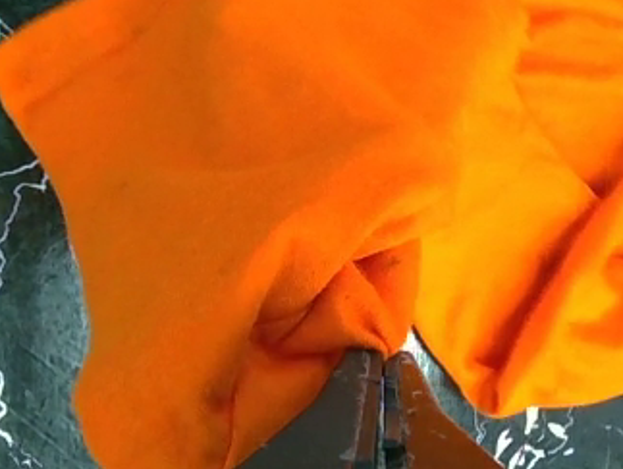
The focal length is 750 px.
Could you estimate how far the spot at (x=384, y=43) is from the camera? About 0.224 m from the camera.
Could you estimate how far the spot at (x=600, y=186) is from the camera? About 0.311 m from the camera.
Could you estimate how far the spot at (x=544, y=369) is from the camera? About 0.298 m from the camera.
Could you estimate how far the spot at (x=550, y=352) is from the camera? About 0.295 m from the camera.
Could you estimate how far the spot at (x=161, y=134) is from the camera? About 0.196 m from the camera.
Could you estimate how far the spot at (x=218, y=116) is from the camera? About 0.191 m from the camera.
